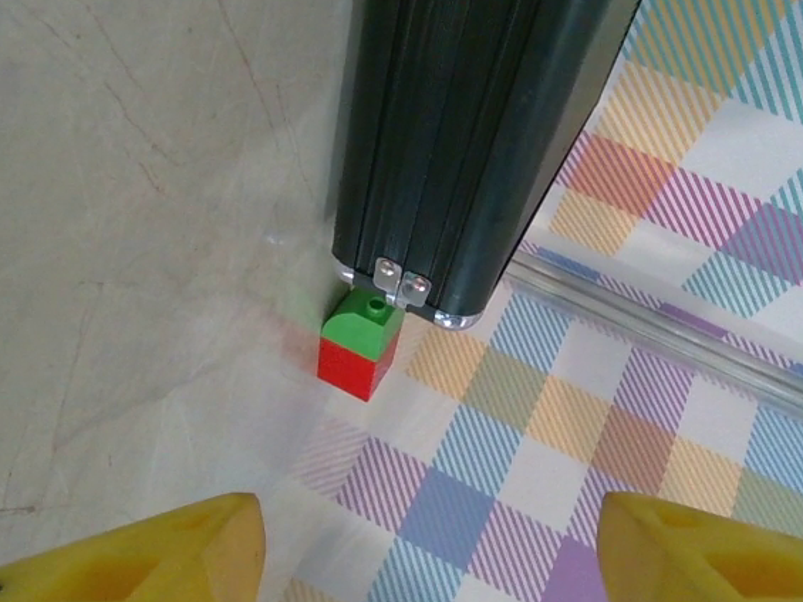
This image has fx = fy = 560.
In this wrist-cam shot, is the green block at pixel [364, 323] right of the fingers? Answer yes or no. -> no
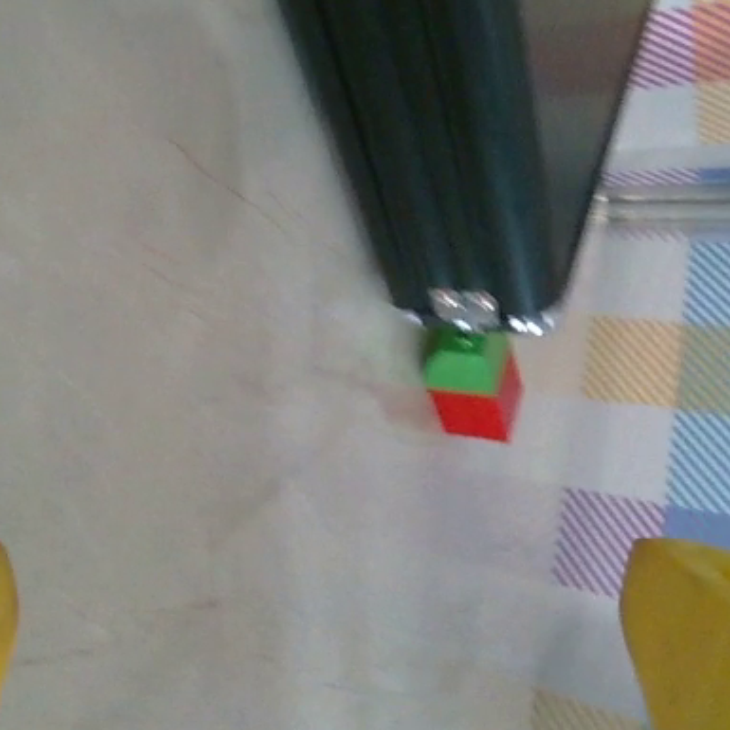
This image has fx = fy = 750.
In this wrist-cam shot, is the green block at pixel [465, 363] right of the fingers? Answer yes or no. -> yes
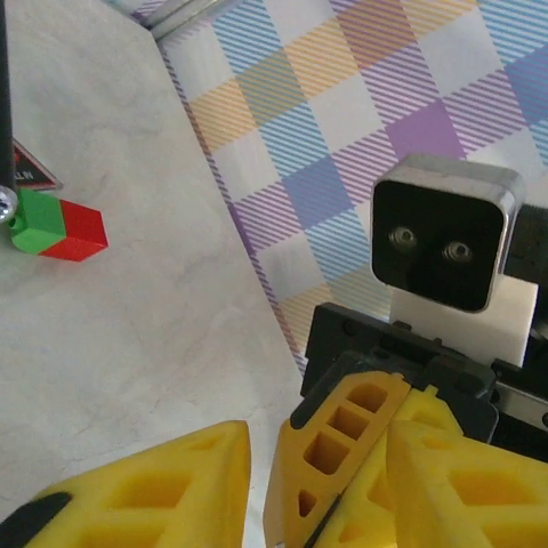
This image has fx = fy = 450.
In this wrist-cam shot, is the green block at pixel [38, 223] right of the fingers? Answer yes or no. -> no
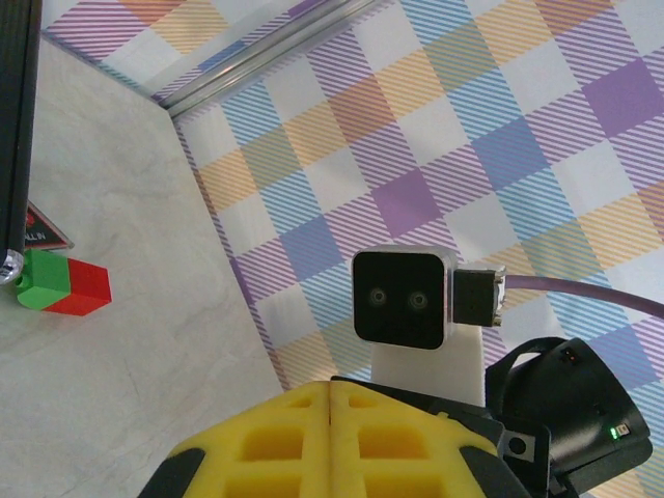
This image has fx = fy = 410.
In this wrist-cam shot, is the green block at pixel [43, 284] right of the fingers? Answer yes or no. -> no
